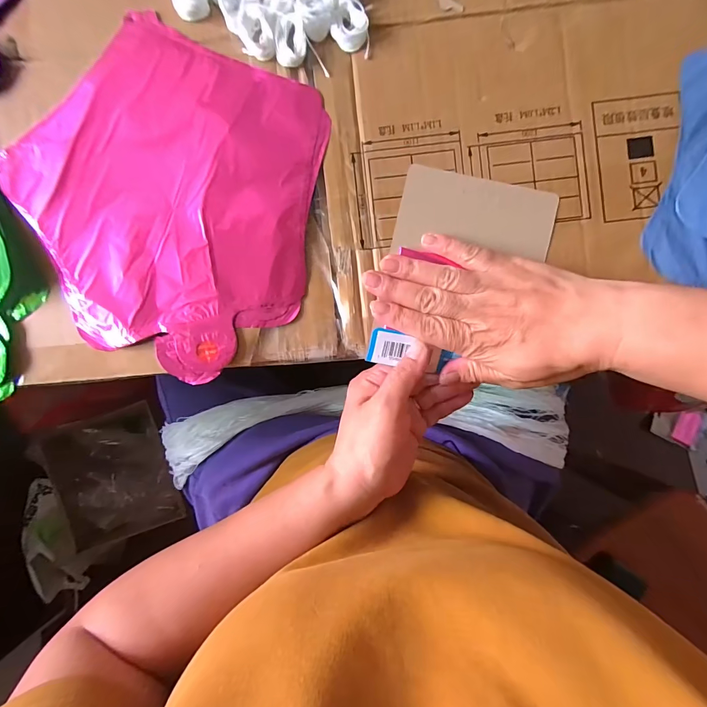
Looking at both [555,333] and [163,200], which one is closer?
[555,333]

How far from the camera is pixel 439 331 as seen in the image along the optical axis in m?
0.25

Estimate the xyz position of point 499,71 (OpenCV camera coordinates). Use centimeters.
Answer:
(10.9, -21.2, 27.5)

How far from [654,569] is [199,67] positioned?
907mm

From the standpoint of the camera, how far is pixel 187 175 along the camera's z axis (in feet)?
0.89

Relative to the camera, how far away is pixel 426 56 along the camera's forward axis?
276 millimetres

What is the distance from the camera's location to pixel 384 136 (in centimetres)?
27.6

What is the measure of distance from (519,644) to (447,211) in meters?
0.26

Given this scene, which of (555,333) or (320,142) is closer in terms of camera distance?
(555,333)

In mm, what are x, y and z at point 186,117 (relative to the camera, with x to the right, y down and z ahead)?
(-129, -182, 274)

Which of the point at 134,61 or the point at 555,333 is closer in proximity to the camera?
the point at 555,333

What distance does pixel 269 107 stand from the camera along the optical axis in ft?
0.90

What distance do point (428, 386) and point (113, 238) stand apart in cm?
27.1

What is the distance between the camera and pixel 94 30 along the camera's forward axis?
28.3cm

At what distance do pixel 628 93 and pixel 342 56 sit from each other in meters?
0.21

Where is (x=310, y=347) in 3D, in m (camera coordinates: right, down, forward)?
(-0.033, -0.005, 0.275)

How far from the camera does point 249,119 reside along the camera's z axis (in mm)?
275

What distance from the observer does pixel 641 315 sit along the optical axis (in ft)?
0.68

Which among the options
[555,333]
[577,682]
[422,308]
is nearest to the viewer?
[577,682]

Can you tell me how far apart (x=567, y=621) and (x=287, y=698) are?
11.6 centimetres

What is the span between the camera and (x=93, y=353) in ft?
0.89

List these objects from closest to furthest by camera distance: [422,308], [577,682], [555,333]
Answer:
[577,682] < [555,333] < [422,308]

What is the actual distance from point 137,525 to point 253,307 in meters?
0.77
